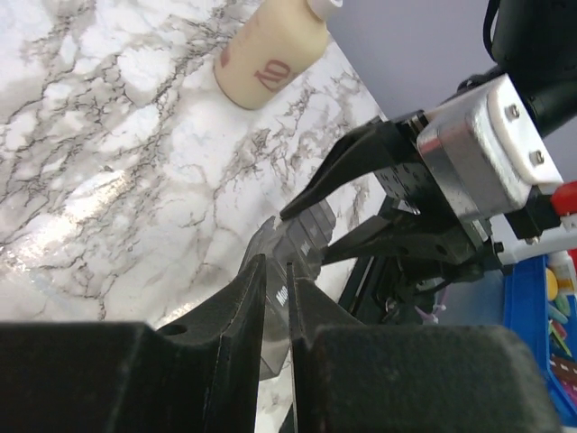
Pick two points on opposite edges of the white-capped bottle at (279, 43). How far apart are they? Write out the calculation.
True size: about 7.3 cm
Endpoints: (250, 19), (307, 67)
Apparent size = sqrt((307 - 250)^2 + (67 - 19)^2) = 75 px
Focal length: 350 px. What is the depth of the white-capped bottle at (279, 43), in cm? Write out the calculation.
Distance from the camera = focal length * true size / apparent size = 350 * 7.3 / 75 = 34.1 cm
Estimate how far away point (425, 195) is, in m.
0.213
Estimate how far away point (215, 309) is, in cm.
9.1
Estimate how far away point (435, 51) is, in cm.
61.2
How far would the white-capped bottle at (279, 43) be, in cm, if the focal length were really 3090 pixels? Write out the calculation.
Distance from the camera = focal length * true size / apparent size = 3090 * 7.3 / 75 = 300.8 cm
